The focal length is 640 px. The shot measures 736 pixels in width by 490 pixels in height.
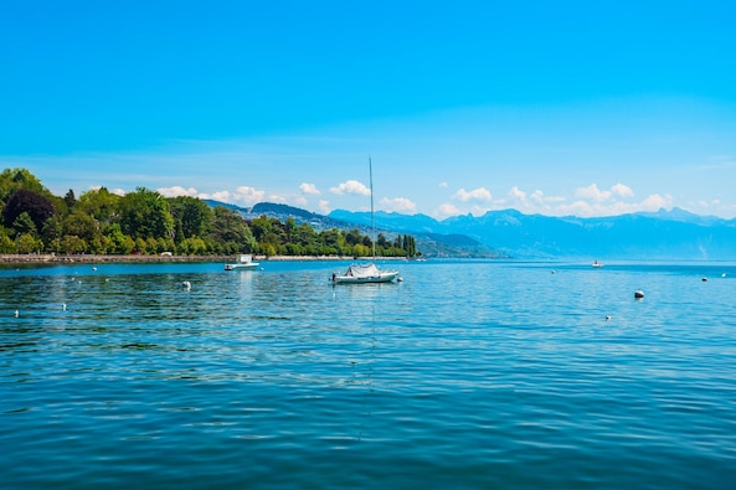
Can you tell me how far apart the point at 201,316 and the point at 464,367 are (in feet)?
94.7

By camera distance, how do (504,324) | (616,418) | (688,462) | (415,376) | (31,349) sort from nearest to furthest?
1. (688,462)
2. (616,418)
3. (415,376)
4. (31,349)
5. (504,324)

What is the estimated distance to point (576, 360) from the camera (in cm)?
3064

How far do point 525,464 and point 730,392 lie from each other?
12839 mm

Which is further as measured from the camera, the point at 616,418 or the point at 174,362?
the point at 174,362

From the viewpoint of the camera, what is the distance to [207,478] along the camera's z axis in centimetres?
1377

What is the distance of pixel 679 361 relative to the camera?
30693 millimetres

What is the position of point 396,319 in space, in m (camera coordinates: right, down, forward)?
(2.29, 5.99, 51.12)

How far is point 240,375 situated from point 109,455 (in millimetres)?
10565

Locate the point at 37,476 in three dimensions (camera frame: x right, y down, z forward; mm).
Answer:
(-7220, 5079, 13887)

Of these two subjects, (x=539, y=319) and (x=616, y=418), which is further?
(x=539, y=319)

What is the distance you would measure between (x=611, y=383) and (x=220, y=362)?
16656mm

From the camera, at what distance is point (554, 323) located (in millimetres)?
48893

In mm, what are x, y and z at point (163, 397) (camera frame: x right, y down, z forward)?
(-6960, 5194, 21600)

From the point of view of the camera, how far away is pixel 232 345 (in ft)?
114

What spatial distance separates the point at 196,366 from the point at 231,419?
31.9 ft

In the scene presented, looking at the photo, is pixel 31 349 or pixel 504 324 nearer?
pixel 31 349

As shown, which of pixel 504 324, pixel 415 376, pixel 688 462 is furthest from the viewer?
pixel 504 324

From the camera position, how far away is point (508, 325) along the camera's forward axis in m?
46.7

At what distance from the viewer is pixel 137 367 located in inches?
1077

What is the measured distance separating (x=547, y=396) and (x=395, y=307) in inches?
1653

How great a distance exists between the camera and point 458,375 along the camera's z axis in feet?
86.3

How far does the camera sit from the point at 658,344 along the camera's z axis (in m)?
37.4
